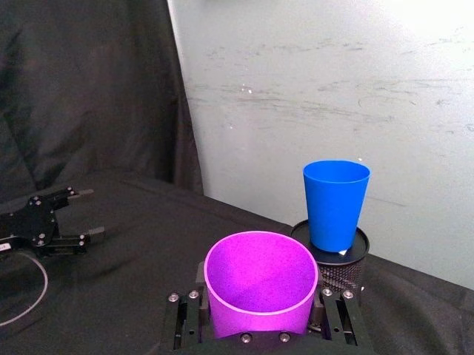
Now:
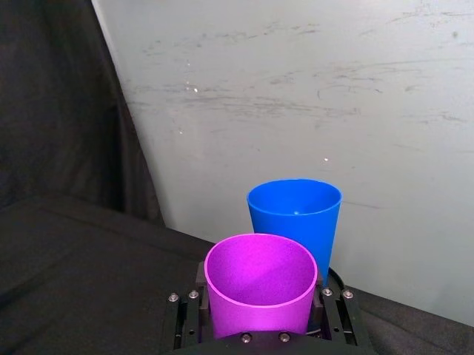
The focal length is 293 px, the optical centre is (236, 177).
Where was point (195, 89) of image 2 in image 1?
[250, 91]
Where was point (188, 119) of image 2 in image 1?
[239, 116]
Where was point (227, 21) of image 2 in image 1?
[285, 35]
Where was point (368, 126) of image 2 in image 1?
[400, 133]
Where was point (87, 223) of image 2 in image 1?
[155, 193]
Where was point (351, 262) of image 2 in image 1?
[374, 253]
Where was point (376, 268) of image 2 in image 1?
[397, 260]
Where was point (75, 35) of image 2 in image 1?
[153, 39]
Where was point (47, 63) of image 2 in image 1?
[130, 60]
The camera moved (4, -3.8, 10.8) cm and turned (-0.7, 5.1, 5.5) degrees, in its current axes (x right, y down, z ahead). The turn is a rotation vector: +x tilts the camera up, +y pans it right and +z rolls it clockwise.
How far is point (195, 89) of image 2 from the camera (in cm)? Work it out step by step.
In image 1: (250, 91)
Lens distortion: small
Corrected for the turn = (250, 91) rotated by (0.7, -5.1, -5.5) degrees = (215, 87)
Disparity in x = 215 - 195 = 20 px
Pixels from centre = 215 - 236 = -21 px
Depth = (focal length × move right - pixels from centre × move ahead) / disparity = (293 × 4 - (-21) × 10.8) / 20 = (1172 - (-226.8)) / 20 = 1398.8 / 20 = 69.9 cm
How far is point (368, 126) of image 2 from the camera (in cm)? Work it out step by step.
In image 1: (400, 133)
Lens distortion: small
Corrected for the turn = (400, 133) rotated by (0.7, -5.1, -5.5) degrees = (363, 118)
Disparity in y = 118 - 126 = -8 px, too small to triangulate
Depth ≈ 50.9 cm
